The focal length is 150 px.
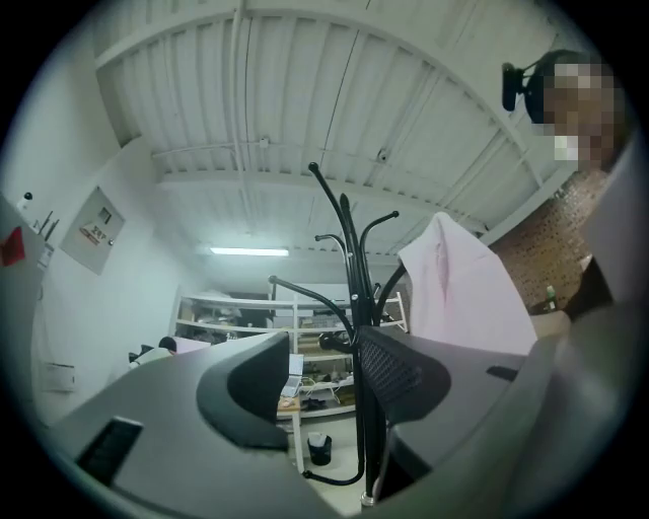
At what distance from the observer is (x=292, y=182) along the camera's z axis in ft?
4.77

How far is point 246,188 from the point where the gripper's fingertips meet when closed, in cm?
166.4

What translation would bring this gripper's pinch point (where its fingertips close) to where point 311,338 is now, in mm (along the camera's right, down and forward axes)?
(-200, 1139, 1945)

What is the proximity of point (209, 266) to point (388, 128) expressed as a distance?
375.3 centimetres

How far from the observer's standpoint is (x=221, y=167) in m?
1.32

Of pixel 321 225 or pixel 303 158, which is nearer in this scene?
pixel 303 158

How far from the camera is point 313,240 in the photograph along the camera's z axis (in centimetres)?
265.1

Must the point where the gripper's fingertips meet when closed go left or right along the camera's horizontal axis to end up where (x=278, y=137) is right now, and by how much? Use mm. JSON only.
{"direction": "left", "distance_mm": 433}

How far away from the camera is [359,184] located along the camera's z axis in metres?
1.67

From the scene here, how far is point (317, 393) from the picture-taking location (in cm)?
167.8

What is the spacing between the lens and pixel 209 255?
2.65 meters

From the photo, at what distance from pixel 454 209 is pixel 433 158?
3.899 ft

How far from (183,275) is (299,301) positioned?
6.732 feet

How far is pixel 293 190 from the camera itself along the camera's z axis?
1.49 m

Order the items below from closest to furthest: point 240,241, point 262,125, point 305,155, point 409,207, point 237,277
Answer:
point 262,125, point 305,155, point 409,207, point 240,241, point 237,277

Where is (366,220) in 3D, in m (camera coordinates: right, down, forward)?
(0.634, -0.548, 2.249)

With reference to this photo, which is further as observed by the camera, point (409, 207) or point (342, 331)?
point (342, 331)

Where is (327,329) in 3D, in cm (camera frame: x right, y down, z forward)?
(3.0, 110.5, 214.6)

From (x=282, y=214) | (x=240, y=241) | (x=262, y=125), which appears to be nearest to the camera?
(x=262, y=125)

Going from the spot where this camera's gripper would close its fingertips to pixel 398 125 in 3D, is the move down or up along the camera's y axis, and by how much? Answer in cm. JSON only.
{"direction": "up", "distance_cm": 125.8}

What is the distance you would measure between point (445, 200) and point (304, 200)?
6.717 ft

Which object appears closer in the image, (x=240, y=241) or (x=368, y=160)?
(x=368, y=160)

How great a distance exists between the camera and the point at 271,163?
137.8 centimetres

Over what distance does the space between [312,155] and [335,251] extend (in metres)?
1.93

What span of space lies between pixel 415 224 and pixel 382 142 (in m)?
1.59

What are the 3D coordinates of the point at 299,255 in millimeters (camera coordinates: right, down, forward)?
(-475, -6, 2823)

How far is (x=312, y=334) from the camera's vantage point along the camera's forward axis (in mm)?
2102
